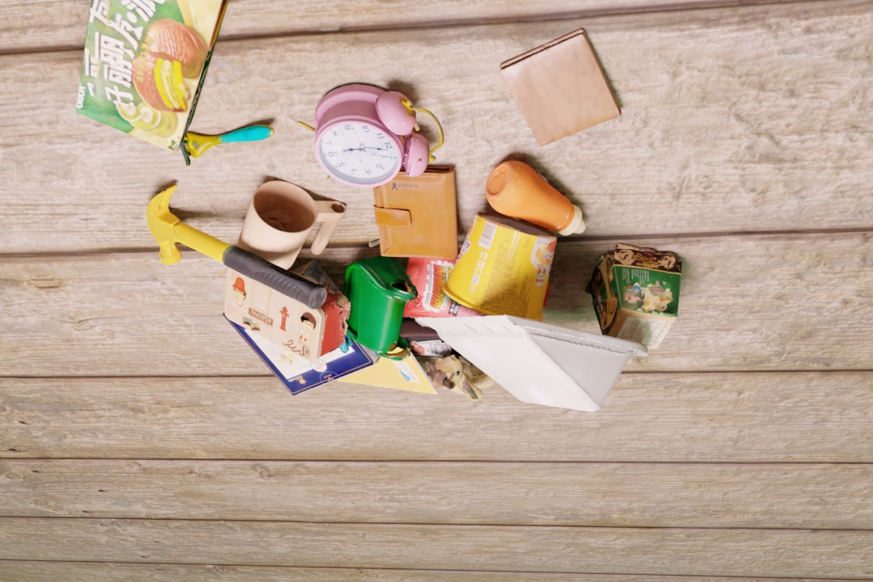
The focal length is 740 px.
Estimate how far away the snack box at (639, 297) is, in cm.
103.0
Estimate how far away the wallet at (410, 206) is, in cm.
96.2
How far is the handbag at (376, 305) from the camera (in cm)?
104.3
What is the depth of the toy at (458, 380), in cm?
119.6
